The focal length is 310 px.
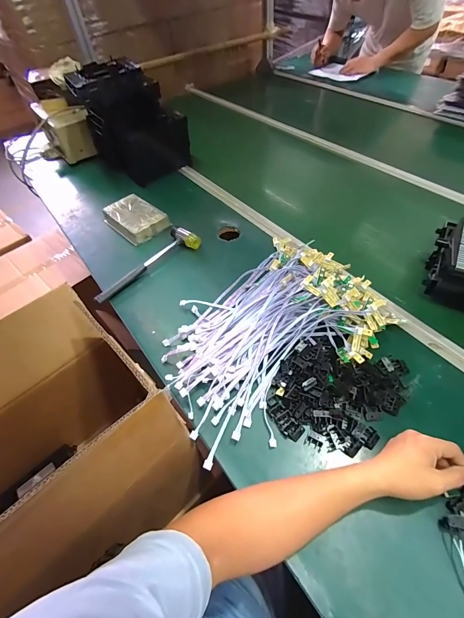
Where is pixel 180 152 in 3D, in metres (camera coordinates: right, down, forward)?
(-0.159, -0.483, 0.950)

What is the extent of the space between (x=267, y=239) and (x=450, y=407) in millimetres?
480

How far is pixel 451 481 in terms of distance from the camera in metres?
0.36

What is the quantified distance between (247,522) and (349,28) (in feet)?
9.54

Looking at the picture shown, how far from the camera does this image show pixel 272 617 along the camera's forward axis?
51.5cm

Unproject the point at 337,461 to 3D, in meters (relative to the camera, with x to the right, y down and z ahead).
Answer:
(0.150, 0.217, 0.436)

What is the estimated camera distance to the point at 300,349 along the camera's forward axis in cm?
51.6

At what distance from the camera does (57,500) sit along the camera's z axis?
0.980 feet

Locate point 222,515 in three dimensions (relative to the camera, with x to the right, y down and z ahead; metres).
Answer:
(-0.011, 0.231, 0.344)

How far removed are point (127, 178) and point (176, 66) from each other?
2.815ft

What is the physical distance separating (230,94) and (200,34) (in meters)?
0.28

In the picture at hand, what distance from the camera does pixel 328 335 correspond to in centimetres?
53.4

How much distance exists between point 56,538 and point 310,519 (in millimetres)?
277

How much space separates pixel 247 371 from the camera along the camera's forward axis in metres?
0.50

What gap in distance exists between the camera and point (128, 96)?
2.908ft

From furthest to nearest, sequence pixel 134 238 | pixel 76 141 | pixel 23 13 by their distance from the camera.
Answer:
pixel 23 13, pixel 76 141, pixel 134 238

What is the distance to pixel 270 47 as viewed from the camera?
60.46 inches

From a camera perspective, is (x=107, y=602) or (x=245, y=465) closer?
(x=107, y=602)

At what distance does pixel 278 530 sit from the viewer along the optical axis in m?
0.35

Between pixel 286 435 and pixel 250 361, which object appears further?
pixel 250 361

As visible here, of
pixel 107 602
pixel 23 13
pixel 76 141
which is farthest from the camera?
pixel 23 13

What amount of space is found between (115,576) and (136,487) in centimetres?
15.4
